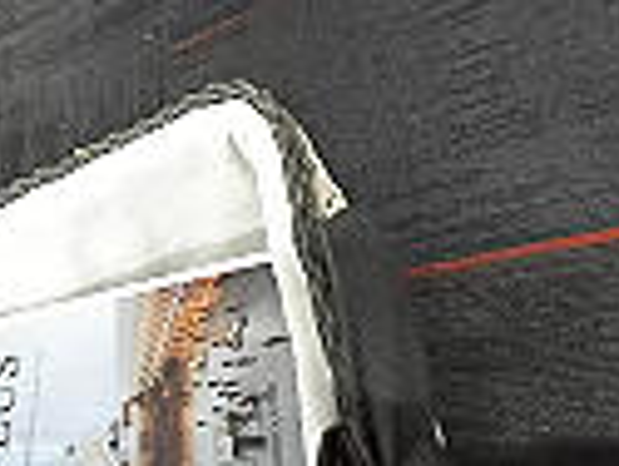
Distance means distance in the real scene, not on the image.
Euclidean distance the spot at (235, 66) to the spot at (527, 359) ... 15.5 inches
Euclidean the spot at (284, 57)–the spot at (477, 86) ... 7.7 inches
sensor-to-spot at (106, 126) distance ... 20.7 inches
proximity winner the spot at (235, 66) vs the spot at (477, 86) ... the spot at (477, 86)
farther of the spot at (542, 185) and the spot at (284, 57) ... the spot at (284, 57)
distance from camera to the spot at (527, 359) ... 12.0 inches
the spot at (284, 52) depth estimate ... 17.8 inches
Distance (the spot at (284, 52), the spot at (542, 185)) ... 11.0 inches
